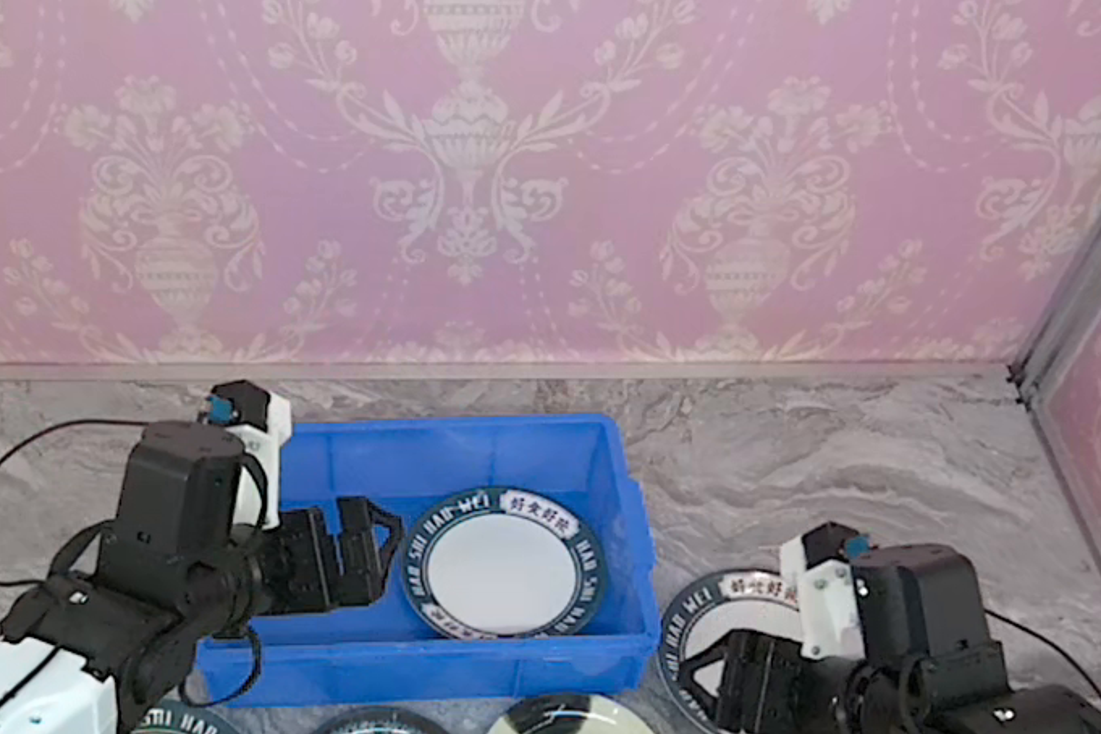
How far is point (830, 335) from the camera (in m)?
1.25
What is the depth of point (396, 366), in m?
1.28
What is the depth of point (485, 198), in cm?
110.7
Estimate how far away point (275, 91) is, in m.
1.02
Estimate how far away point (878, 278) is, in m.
1.19
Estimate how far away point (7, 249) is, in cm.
115.9
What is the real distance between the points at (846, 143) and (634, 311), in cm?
25.2
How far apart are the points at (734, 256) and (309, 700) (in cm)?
58.9
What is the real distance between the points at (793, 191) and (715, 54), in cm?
17.1
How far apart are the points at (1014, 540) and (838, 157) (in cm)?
38.7
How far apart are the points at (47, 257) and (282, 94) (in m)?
0.31
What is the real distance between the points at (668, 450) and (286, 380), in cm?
39.3
